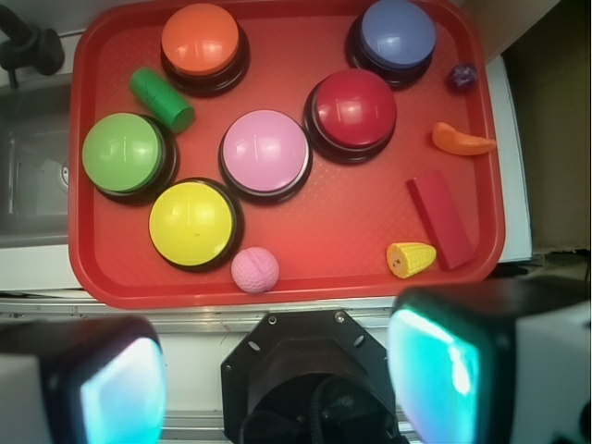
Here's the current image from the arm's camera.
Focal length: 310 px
> Camera distance of the spot at pixel <243, 340>?
A. 267 millimetres B. 506 millimetres
A.
> Is the spot at pixel <338, 267> at less than 100 millimetres from the camera?
A. Yes B. No
B.
> The spot at pixel <109, 258> is less than 500 millimetres from camera, true?
A. Yes B. No
A.
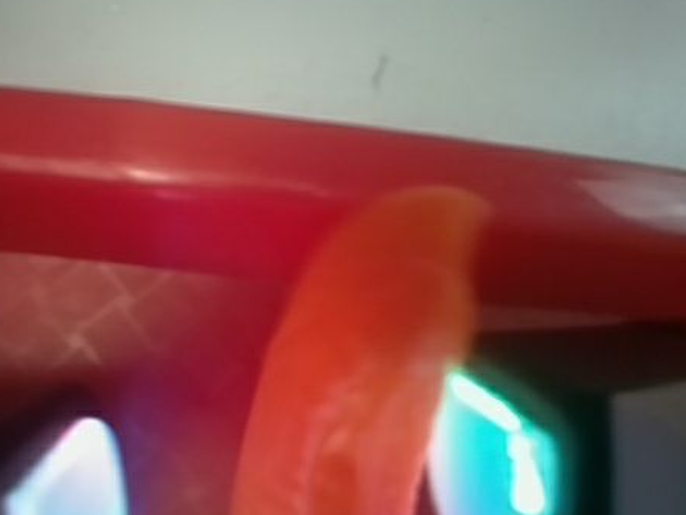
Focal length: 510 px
> Camera distance of the spot at pixel <209, 48>?
A. 35 millimetres B. 69 millimetres
B.
> Is the spot at pixel <582, 128> at less than 100 millimetres from the camera?
A. No B. Yes
B.
> The spot at pixel <185, 182> is less than 84 millimetres from camera, true?
A. No B. Yes
B.
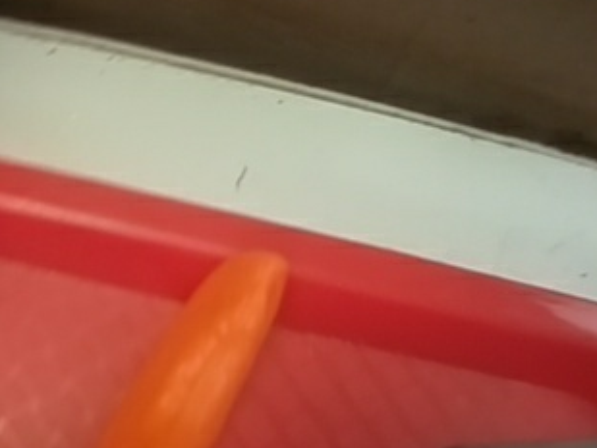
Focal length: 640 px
> Camera distance of the spot at pixel <225, 78>?
A. 75 millimetres B. 161 millimetres
B.
> Is the spot at pixel <404, 118> at less than 200 millimetres from the camera?
A. No B. Yes
B.
> The spot at pixel <315, 223> is less than 60 millimetres from camera, true?
A. Yes B. No
B.
